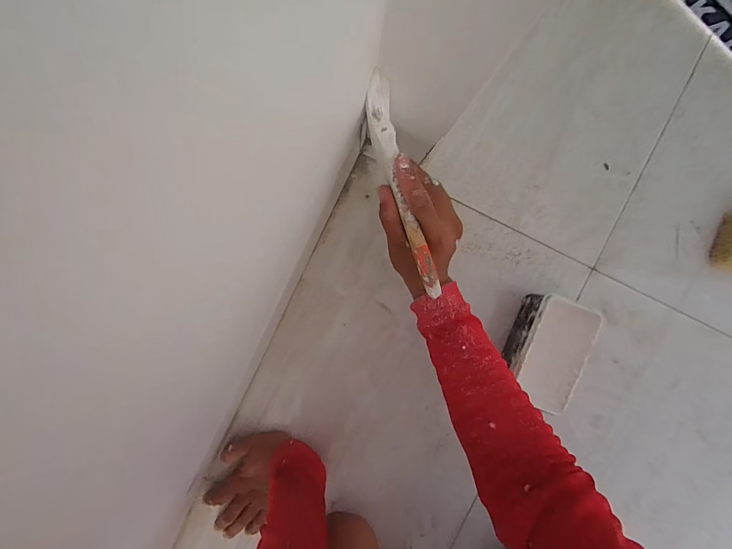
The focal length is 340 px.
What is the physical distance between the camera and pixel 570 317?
44.4 cm

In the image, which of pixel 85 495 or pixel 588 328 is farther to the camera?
pixel 588 328

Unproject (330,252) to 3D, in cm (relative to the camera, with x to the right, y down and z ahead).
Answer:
(-4.9, -3.0, 47.2)

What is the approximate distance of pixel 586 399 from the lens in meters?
0.506

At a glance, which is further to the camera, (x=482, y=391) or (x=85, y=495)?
(x=482, y=391)

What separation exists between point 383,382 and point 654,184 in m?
0.465

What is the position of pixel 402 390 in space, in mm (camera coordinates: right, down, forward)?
(53, 166, 496)

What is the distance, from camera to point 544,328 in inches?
18.73

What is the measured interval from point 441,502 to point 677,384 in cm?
39.0

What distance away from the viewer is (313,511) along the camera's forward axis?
1.305 feet

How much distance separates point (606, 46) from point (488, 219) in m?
0.283

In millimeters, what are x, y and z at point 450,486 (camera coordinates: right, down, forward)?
(124, 312, 507)

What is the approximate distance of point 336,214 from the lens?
0.465 metres

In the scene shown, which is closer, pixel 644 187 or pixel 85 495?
pixel 85 495

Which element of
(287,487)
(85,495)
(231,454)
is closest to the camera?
(85,495)

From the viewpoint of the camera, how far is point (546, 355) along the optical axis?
1.533ft

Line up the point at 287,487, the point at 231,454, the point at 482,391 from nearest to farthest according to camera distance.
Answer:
1. the point at 482,391
2. the point at 287,487
3. the point at 231,454

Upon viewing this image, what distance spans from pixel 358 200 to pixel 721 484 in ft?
2.289

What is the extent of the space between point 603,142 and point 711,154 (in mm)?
157

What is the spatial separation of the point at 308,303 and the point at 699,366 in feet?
1.921

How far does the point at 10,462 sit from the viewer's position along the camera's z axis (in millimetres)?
201

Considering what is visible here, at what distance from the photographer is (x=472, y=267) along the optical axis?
1.573ft

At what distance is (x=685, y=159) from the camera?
488 mm
